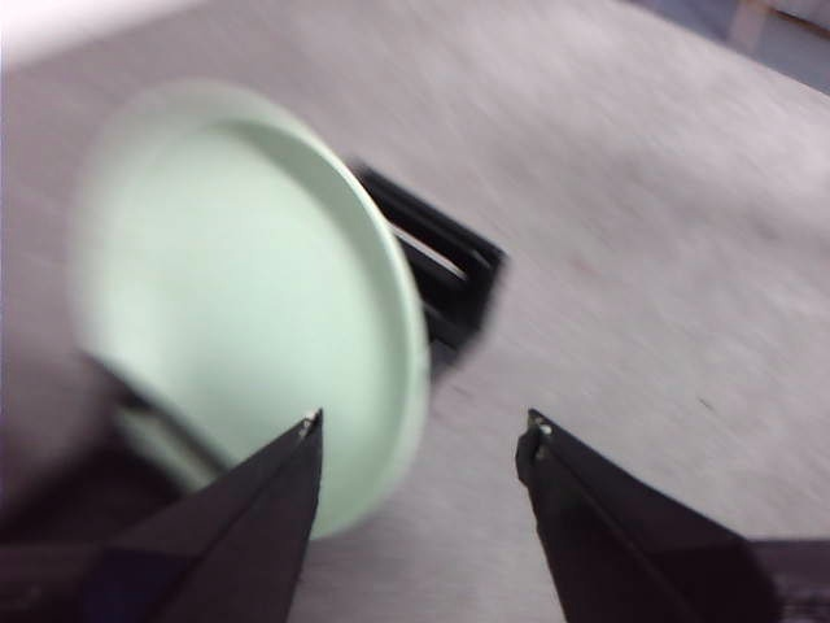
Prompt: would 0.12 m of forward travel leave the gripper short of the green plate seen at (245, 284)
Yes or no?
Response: Yes.

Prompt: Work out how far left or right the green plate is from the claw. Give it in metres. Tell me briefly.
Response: About 0.090 m left.

